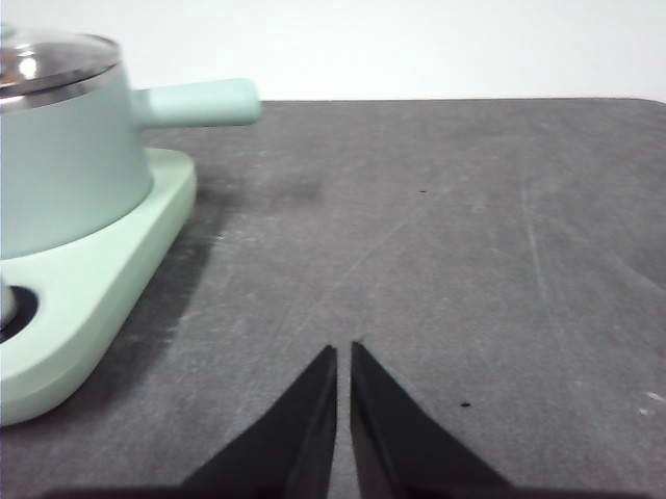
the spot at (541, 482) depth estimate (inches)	8.4
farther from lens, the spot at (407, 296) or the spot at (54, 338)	spot at (407, 296)
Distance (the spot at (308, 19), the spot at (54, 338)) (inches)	21.7
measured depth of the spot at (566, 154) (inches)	20.4
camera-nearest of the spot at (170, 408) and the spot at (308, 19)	spot at (170, 408)
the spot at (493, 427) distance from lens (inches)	9.3
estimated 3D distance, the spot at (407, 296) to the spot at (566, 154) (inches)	12.4
